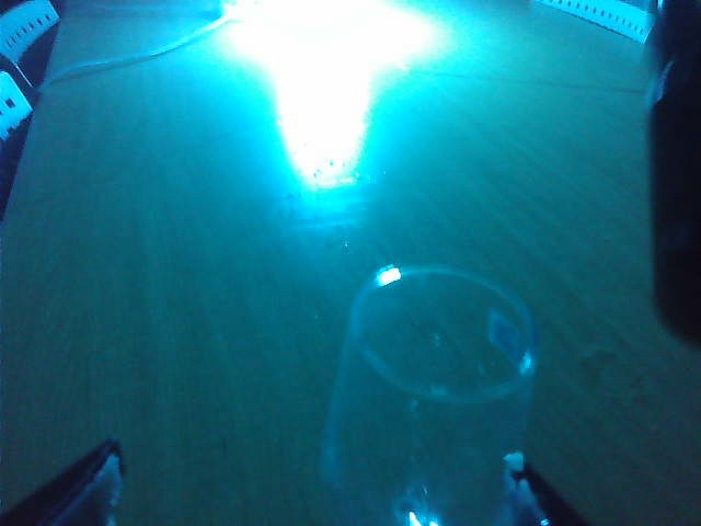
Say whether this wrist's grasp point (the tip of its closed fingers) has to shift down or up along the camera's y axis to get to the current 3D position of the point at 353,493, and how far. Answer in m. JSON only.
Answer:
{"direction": "down", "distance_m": 0.115}

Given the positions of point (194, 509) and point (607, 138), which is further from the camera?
point (607, 138)

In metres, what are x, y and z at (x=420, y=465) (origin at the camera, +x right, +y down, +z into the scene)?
(0.042, 0.141, 0.350)

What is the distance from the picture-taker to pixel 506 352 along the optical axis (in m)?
0.434

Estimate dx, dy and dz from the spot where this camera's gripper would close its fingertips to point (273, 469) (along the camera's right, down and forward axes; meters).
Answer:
(-0.050, 0.104, 0.250)

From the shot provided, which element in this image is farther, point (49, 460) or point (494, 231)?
point (494, 231)

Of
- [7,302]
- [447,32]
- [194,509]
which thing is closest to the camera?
[194,509]

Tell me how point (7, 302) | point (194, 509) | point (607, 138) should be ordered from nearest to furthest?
point (194, 509) → point (7, 302) → point (607, 138)

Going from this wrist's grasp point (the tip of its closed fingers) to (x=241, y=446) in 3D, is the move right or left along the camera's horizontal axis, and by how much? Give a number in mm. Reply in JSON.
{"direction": "left", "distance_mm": 75}

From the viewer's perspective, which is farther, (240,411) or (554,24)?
(554,24)

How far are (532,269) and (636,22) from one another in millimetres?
1058

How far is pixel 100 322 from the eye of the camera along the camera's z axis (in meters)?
0.442

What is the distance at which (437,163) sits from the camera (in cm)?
69.1

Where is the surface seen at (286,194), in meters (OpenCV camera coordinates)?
(-0.091, -0.086, 0.614)

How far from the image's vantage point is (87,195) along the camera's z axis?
0.591 m

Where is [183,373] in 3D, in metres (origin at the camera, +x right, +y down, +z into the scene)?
(-0.143, 0.088, 0.404)

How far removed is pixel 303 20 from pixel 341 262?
2.935 ft

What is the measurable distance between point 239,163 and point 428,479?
47.7 centimetres

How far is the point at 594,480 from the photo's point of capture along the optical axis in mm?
347

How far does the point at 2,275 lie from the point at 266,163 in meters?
0.324

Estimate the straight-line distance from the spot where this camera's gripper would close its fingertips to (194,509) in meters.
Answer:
0.275

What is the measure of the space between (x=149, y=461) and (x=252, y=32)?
1.000 m

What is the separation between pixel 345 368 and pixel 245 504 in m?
0.128

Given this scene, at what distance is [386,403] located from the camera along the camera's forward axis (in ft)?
1.269

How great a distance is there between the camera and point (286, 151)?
69.6 centimetres

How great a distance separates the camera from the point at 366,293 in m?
0.485

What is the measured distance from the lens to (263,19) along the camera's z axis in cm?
118.2
